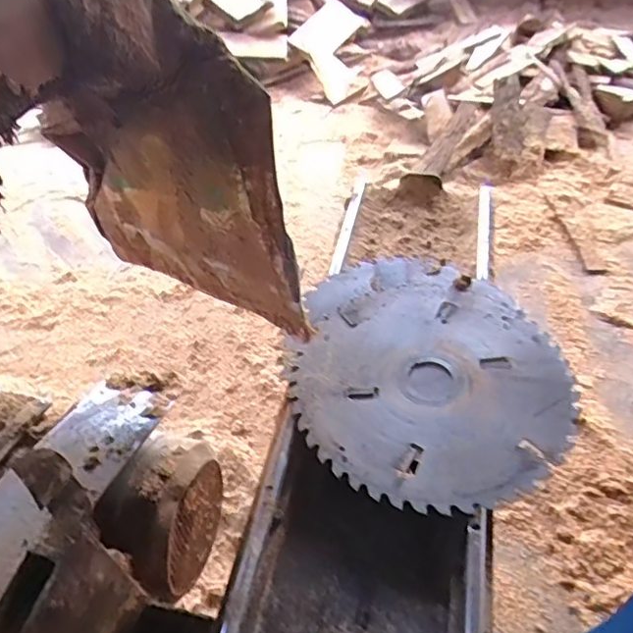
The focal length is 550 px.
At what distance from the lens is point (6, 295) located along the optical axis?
7.811 feet

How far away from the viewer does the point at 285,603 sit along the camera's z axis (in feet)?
2.298

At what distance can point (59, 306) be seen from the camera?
2309mm

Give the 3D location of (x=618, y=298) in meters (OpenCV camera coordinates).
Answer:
(1.137, -0.066, 2.078)

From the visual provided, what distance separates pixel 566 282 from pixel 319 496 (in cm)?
174.3

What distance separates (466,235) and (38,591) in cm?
100.7

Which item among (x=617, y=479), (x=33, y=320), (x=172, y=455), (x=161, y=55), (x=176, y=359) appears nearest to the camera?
(x=161, y=55)

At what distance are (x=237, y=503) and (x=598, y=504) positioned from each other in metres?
0.988

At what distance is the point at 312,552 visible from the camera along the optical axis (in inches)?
29.26

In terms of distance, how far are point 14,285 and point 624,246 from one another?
2.625 metres

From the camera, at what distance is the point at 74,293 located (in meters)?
2.356

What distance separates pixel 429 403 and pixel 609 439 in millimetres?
1035

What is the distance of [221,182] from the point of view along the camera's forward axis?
0.782m

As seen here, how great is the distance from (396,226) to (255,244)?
0.538 meters

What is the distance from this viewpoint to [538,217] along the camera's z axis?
2.514 meters

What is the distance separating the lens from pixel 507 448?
798mm

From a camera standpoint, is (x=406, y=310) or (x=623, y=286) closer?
(x=406, y=310)

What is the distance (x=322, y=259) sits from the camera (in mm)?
2428

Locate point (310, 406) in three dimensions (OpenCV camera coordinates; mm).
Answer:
(-9, 142, 862)

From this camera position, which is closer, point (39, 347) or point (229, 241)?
point (229, 241)

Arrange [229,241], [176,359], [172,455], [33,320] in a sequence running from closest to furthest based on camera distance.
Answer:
[229,241] < [172,455] < [176,359] < [33,320]

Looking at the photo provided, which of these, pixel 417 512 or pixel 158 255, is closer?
pixel 417 512

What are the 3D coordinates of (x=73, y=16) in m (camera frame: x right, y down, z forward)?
(-0.230, -0.284, 0.523)
